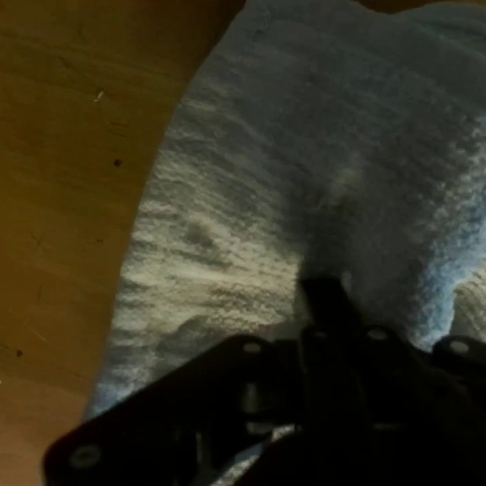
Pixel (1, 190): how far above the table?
0.0 centimetres
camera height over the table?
30.1 centimetres
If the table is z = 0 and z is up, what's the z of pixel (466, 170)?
14.0 centimetres
